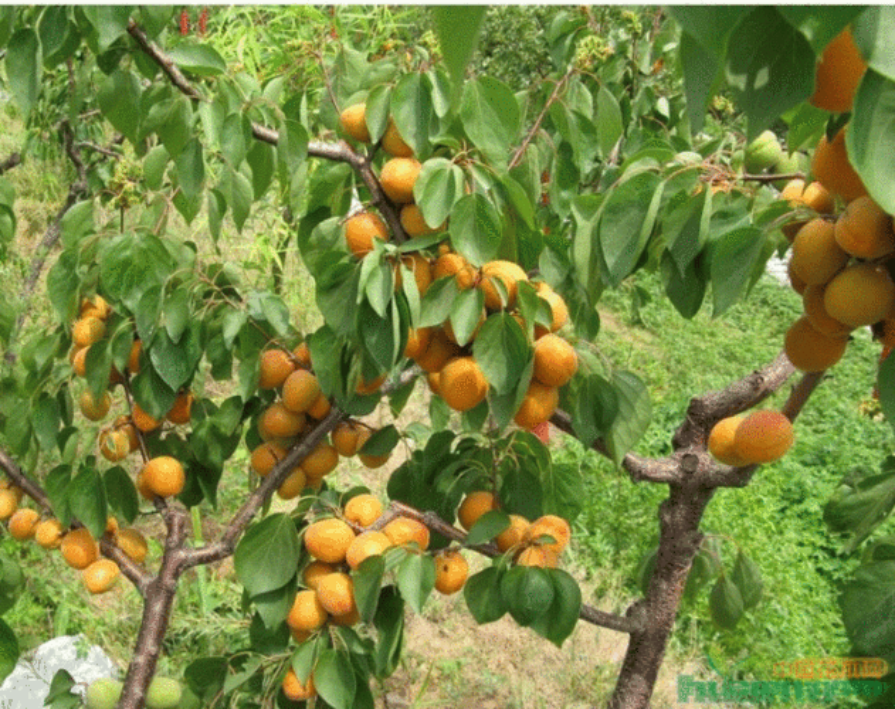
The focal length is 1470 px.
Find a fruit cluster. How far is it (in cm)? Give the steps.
Pixel: (488, 280)
Endpoints: (341, 118), (545, 419)
Apparent span = √((545 - 341)² + (419 - 118)²) = 364 px
Actual span ≈ 33.0 cm
Distance from the camera = focal length · actual span / apparent span = 1470 · 33.0 / 364 = 133.3 cm
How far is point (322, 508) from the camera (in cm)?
149.6
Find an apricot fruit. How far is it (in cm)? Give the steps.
Pixel: (838, 74)
Endpoints: (830, 111), (848, 29)
Apparent span = √((848 - 830)² + (111 - 29)²) = 84 px
Actual span ≈ 5.1 cm
Distance from the camera = focal length · actual span / apparent span = 1470 · 5.1 / 84 = 89.2 cm
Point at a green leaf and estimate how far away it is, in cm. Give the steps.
Pixel: (768, 67)
Endpoints: (763, 129), (769, 6)
Apparent span = √((769 - 763)² + (129 - 6)²) = 123 px
Actual span ≈ 7.0 cm
Distance from the camera = focal length · actual span / apparent span = 1470 · 7.0 / 123 = 83.7 cm
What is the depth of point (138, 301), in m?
1.491
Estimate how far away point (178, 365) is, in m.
1.503
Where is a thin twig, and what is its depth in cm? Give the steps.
Pixel: (539, 119)
Endpoints: (509, 169), (573, 65)
Apparent span = √((573 - 509)² + (169 - 65)²) = 122 px
Actual span ≈ 12.7 cm
Distance from the camera = focal length · actual span / apparent span = 1470 · 12.7 / 122 = 153.0 cm
